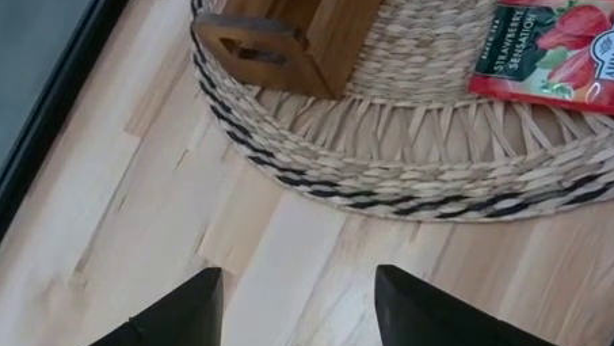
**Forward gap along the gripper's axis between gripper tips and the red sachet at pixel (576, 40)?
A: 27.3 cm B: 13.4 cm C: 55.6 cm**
B

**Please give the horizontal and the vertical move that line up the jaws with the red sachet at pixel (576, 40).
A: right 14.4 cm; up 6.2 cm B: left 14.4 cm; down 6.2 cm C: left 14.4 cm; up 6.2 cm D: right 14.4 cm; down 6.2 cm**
A

